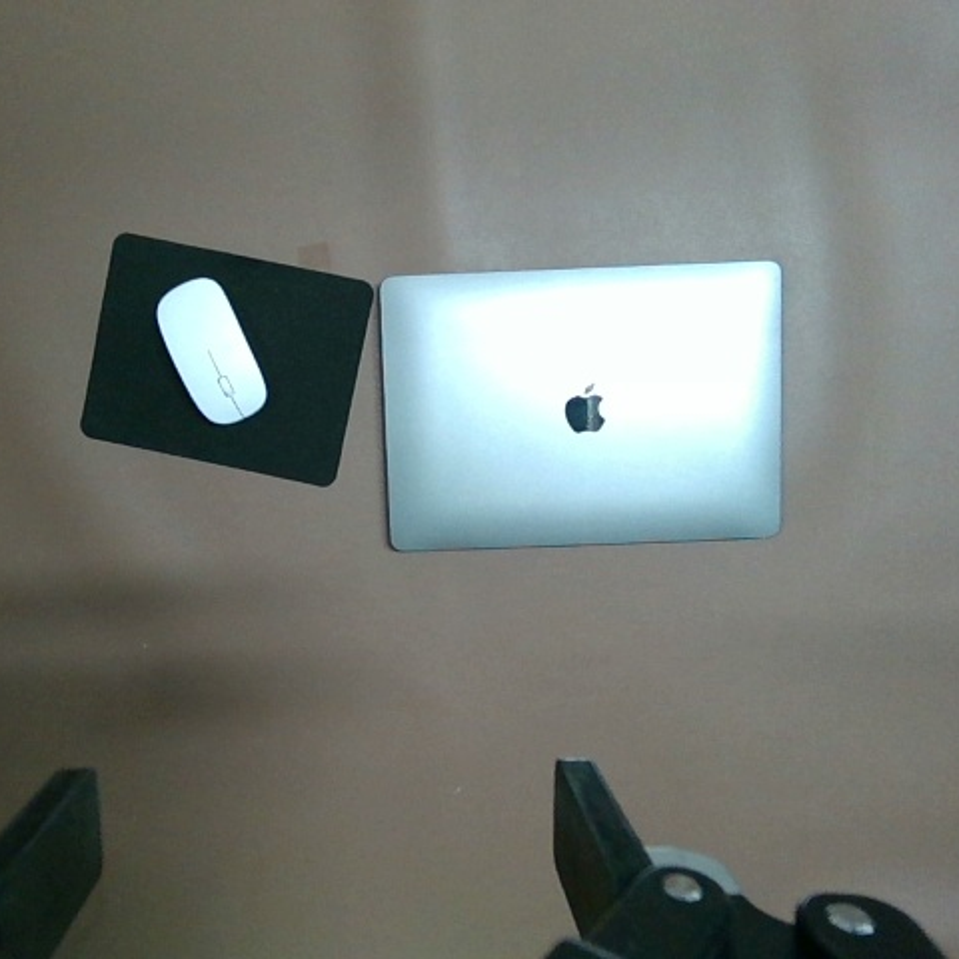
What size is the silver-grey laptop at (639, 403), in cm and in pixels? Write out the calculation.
Real span ≈ 30.0 cm
Opposite edges: (386, 413), (779, 399)
Span in pixels = sqrt((779 - 386)^2 + (413 - 399)^2) = 393 px
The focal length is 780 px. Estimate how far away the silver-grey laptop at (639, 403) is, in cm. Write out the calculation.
Depth = focal length * real span / span in pixels = 780 * 30.0 / 393 = 59.5 cm
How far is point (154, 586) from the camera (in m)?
0.622
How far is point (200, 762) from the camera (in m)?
0.634
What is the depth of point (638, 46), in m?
0.573
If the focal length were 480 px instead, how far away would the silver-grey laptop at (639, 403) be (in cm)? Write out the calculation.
Depth = focal length * real span / span in pixels = 480 * 30.0 / 393 = 36.6 cm
